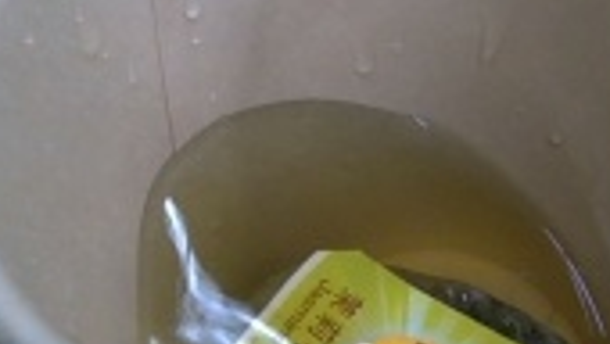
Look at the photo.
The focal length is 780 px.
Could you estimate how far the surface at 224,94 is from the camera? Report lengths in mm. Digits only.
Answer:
114
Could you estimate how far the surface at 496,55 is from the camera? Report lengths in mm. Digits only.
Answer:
115
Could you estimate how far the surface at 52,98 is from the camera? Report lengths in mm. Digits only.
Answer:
81
